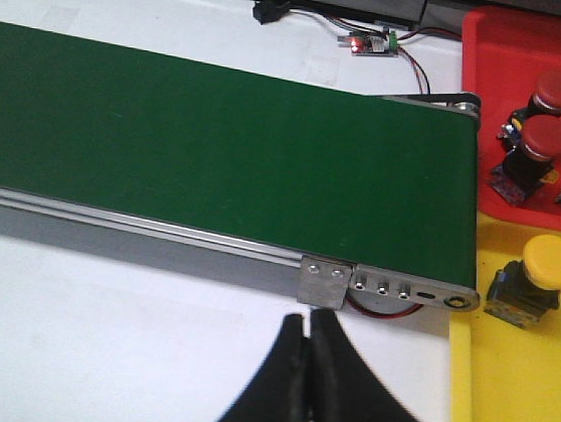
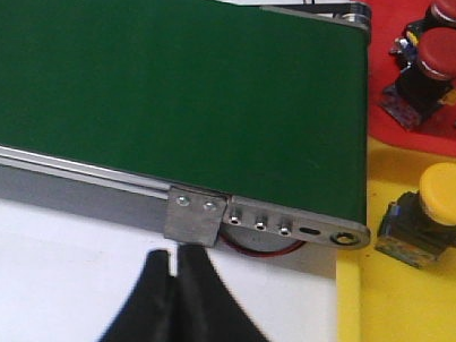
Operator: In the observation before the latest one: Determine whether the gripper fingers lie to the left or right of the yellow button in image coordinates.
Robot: left
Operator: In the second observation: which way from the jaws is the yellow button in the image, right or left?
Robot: right
